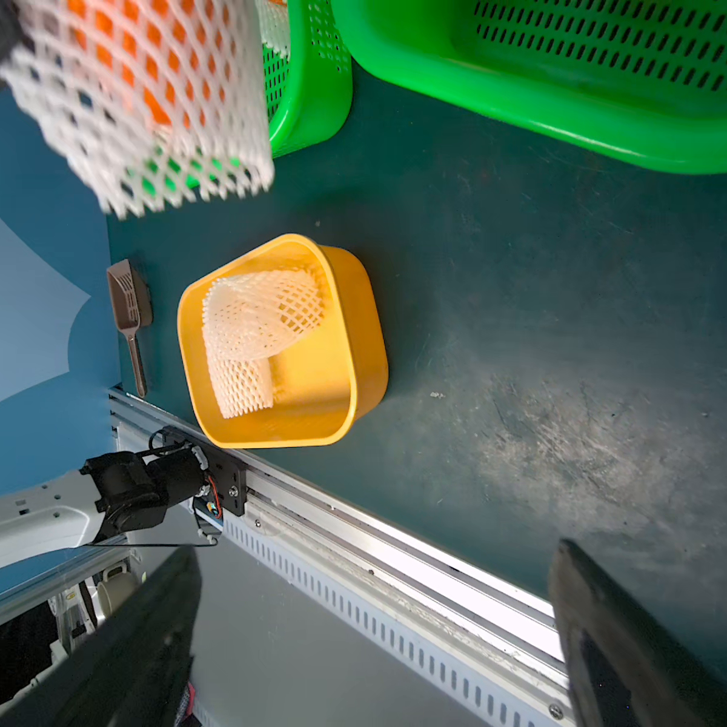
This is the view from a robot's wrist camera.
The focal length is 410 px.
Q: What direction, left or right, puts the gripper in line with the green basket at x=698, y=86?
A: right
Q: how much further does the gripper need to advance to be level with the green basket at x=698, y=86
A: about 0.188 meters
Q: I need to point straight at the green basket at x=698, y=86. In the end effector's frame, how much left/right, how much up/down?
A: right 0.175 meters and up 0.104 meters
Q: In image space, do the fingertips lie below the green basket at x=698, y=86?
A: yes
